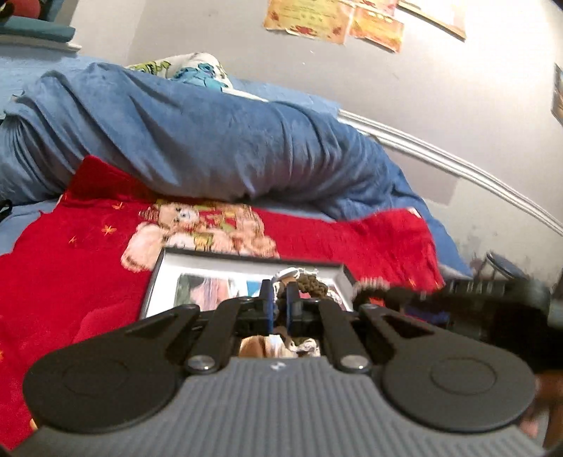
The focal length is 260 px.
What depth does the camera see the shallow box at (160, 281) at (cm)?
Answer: 34.8
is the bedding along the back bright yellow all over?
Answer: no, it's mostly blue
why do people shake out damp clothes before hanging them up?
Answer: It gets rid of creases and helps them dry faster.
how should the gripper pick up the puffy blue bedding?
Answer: pinch a loose fold and lift slowly
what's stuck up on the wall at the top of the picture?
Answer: Some orange and pale sheets of paper or posters.
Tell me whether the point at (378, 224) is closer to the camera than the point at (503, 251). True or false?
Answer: true
